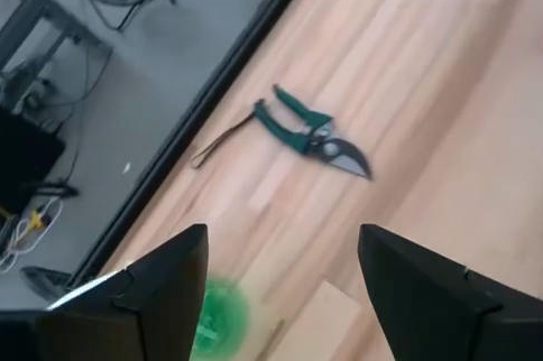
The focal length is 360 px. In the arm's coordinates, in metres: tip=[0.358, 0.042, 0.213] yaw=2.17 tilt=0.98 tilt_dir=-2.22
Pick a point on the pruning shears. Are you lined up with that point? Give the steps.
Pruning shears: pixel (312, 132)
Spot straight below the gripper: (392, 340)
Gap right in the picture ≈ -0.038 m
Gap up in the picture ≈ 0.203 m
Picture right, in the arm's axes = (cos(yaw), sin(yaw)) = (cos(2.17), sin(2.17)) = (-0.564, 0.826)
Picture up, in the arm's axes = (-sin(yaw), cos(yaw)) = (-0.826, -0.564)
Move = gap right × picture right + gap up × picture up = -0.038 × (-0.564, 0.826) + 0.203 × (-0.826, -0.564) = (-0.146, -0.146) m
Target = tip + move = (0.358, 0.042) + (-0.146, -0.146) = (0.212, -0.104) m
Length of the move = √((-0.146)² + (-0.146)²) = 0.206 m
Lined up (within 0.02 m)? 0.206 ≥ 0.02, so no
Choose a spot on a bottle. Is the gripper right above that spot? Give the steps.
Bottle: pixel (217, 318)
Spot straight below the gripper: (392, 340)
Gap right in the picture ≈ -0.157 m
Gap up in the picture ≈ 0.030 m
Picture right, in the arm's axes = (cos(yaw), sin(yaw)) = (cos(2.17), sin(2.17)) = (-0.564, 0.826)
Picture up, in the arm's axes = (-sin(yaw), cos(yaw)) = (-0.826, -0.564)
Move = gap right × picture right + gap up × picture up = -0.157 × (-0.564, 0.826) + 0.030 × (-0.826, -0.564) = (0.064, -0.147) m
Target = tip + move = (0.358, 0.042) + (0.064, -0.147) = (0.422, -0.105) m
Length of the move = √(0.064² + (-0.147)²) = 0.160 m
Lined up (within 0.02 m)? 0.160 ≥ 0.02, so no
